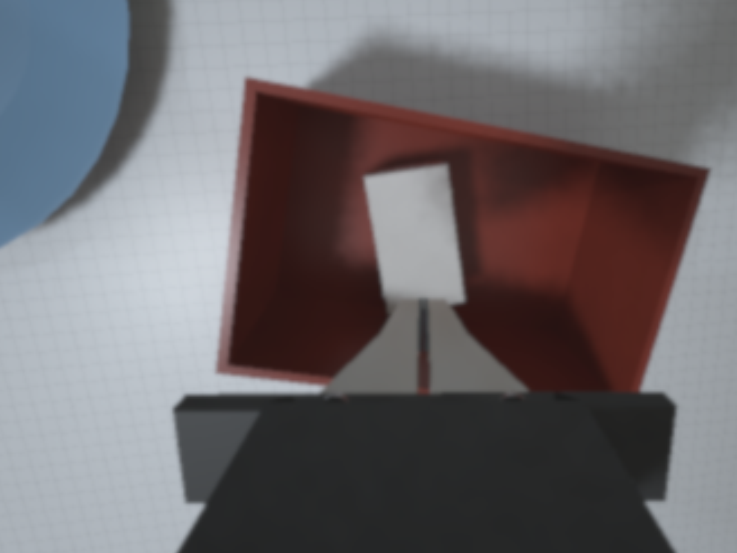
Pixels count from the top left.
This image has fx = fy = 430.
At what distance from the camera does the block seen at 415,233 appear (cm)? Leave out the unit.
20.6
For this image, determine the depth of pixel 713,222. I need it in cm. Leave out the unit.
22.5
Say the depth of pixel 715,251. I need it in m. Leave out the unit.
0.230
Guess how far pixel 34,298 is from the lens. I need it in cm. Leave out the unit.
25.7
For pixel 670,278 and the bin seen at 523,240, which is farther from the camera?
bin seen at 523,240
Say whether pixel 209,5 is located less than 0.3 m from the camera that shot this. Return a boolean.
true
